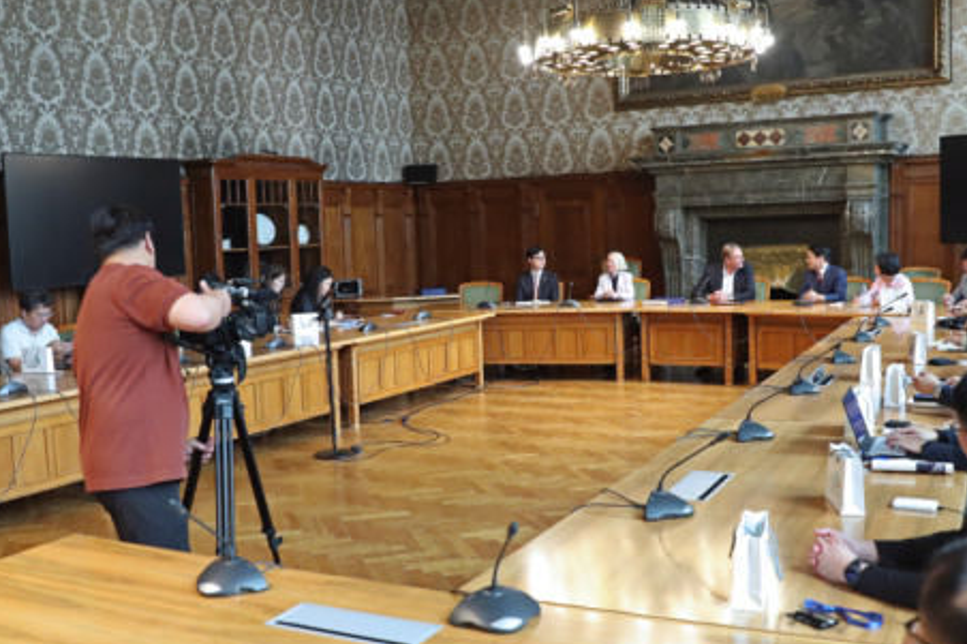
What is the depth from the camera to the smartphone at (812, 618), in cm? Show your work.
Edges: (787, 612), (835, 627)
True span parallel to the image plane ≈ 9.8 cm
Span in pixels = √((835 - 787)² + (627 - 612)²) = 50 px
Focal length ≈ 1030 px
Depth = focal length × true span / span in pixels = 1030 × 9.8 / 50 = 201.9 cm
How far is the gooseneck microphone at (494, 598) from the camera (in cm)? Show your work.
Edges: (518, 523), (450, 624)
True span parallel to the image plane ≈ 21.8 cm
Span in pixels = √((518 - 450)² + (624 - 523)²) = 122 px
Depth = focal length × true span / span in pixels = 1030 × 21.8 / 122 = 184.0 cm
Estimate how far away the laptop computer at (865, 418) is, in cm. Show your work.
Edges: (851, 387), (896, 457)
True span parallel to the image plane ≈ 27.1 cm
Span in pixels = √((896 - 851)² + (457 - 387)²) = 83 px
Depth = focal length × true span / span in pixels = 1030 × 27.1 / 83 = 336.3 cm
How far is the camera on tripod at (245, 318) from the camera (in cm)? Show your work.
Edges: (181, 334), (270, 333)
True span parallel to the image plane ≈ 25.9 cm
Span in pixels = √((270 - 181)² + (334 - 333)²) = 89 px
Depth = focal length × true span / span in pixels = 1030 × 25.9 / 89 = 299.7 cm
